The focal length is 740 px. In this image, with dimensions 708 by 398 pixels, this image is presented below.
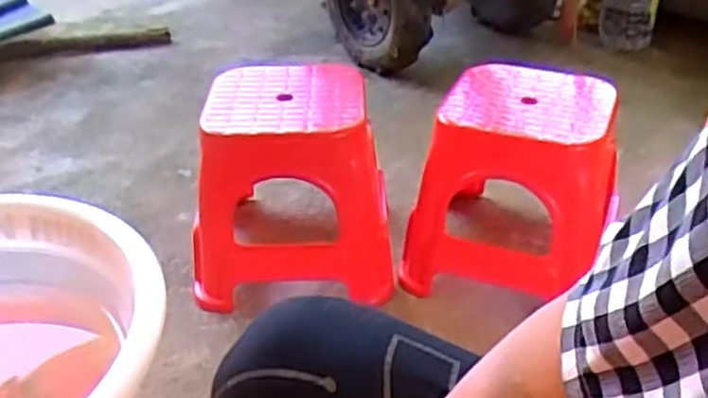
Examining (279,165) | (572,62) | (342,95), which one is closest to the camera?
(279,165)

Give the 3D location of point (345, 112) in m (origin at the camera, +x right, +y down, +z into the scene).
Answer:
(-0.013, -0.140, 1.192)

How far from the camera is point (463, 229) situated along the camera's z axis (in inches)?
56.75

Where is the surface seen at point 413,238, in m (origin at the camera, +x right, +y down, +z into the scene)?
(0.100, 0.067, 1.249)

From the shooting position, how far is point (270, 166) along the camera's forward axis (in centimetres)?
114.3

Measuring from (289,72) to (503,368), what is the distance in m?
0.914

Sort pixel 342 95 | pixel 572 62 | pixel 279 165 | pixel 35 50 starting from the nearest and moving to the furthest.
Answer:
pixel 279 165
pixel 342 95
pixel 35 50
pixel 572 62

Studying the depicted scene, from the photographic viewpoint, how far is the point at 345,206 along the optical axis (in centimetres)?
117.4

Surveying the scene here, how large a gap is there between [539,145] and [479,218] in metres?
0.362

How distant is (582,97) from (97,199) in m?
0.931

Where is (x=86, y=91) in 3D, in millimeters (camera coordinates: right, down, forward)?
(-641, -258, 1766)

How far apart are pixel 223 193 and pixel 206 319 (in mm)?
211

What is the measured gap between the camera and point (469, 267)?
1.179 m

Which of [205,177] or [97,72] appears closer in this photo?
[205,177]

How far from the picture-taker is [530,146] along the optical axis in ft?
3.677

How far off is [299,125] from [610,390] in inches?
34.09

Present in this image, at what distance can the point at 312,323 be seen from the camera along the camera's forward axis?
1.580ft

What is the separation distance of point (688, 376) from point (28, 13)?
1838mm

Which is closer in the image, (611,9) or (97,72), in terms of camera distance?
(97,72)

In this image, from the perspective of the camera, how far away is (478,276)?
118.5cm

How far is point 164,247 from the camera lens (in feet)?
4.488

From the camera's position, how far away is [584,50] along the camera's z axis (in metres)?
2.061
